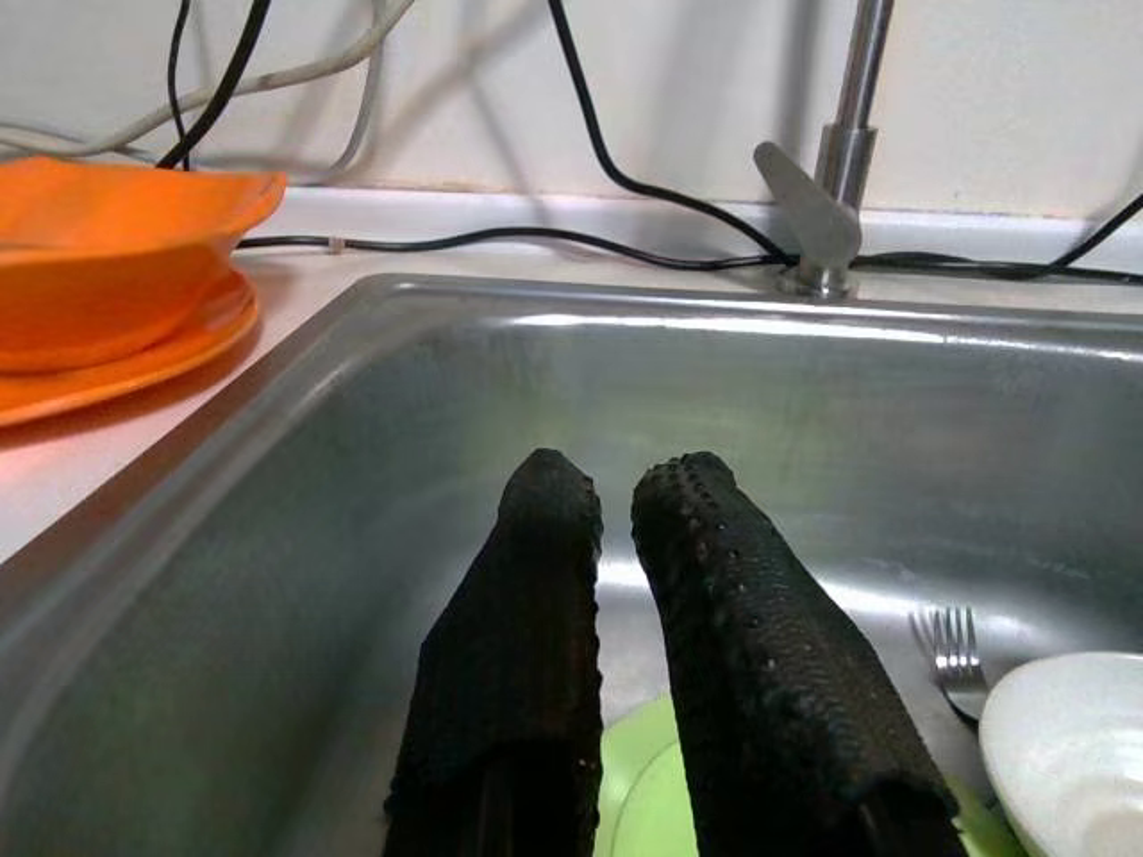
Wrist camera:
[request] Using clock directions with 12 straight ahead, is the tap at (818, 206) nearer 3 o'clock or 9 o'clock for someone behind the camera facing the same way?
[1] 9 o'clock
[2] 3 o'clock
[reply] 2
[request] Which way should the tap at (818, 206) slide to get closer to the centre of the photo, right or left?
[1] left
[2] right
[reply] 1
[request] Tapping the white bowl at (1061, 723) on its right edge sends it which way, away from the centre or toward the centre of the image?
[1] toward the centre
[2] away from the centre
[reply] 1
